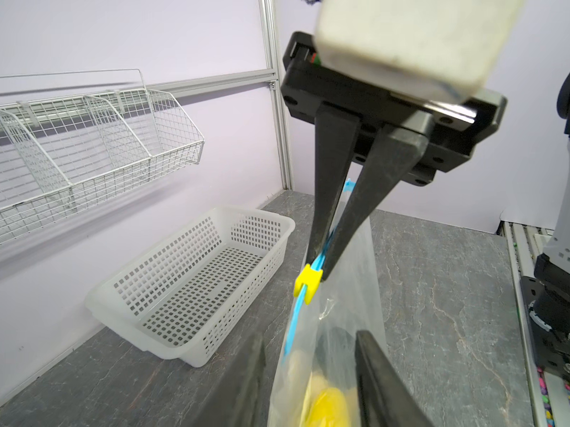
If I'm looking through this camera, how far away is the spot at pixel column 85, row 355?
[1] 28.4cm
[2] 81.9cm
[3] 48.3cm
[3]
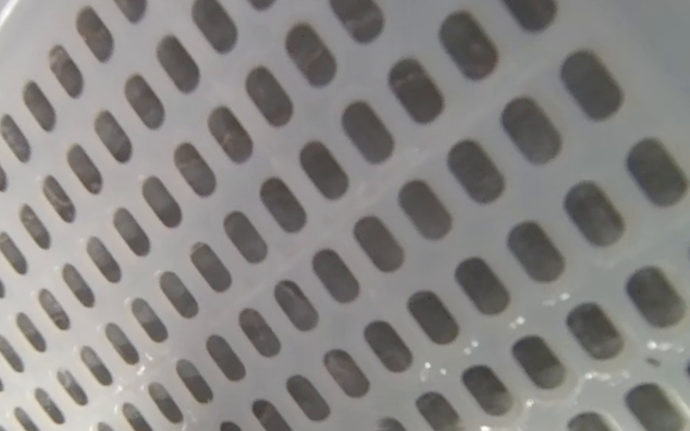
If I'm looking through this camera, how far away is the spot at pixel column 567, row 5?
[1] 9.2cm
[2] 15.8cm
[1]
